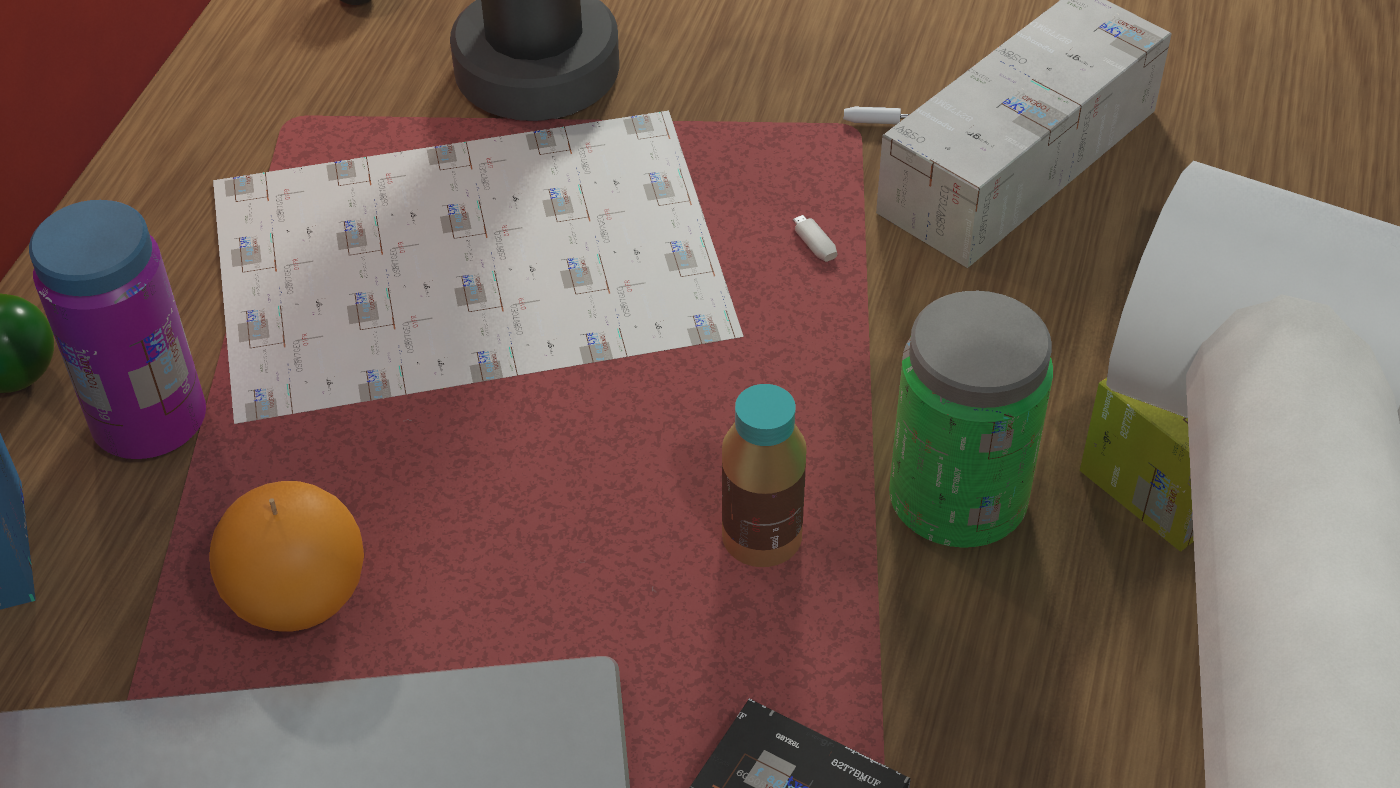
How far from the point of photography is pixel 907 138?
1.154 meters

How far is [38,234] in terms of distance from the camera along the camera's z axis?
3.237 ft

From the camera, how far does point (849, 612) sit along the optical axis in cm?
100.2

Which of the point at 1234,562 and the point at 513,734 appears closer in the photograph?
the point at 1234,562

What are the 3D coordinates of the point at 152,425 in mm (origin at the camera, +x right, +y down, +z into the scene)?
(-299, 17, 1051)

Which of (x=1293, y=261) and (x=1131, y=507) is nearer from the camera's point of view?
(x=1293, y=261)

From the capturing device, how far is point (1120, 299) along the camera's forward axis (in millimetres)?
1155

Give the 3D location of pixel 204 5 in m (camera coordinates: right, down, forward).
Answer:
(-0.435, -0.341, 1.691)

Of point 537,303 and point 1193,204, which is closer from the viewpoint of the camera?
point 1193,204

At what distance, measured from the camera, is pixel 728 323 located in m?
1.141

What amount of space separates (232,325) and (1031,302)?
47.6cm

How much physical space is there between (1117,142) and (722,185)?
0.260 metres

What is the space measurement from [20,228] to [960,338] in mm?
841

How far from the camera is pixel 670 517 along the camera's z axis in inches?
41.14

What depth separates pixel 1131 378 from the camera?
0.703 m

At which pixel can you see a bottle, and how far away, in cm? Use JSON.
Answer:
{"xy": [763, 478], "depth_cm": 96.7}

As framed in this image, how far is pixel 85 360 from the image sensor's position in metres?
1.009

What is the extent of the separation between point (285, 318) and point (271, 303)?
0.053 feet
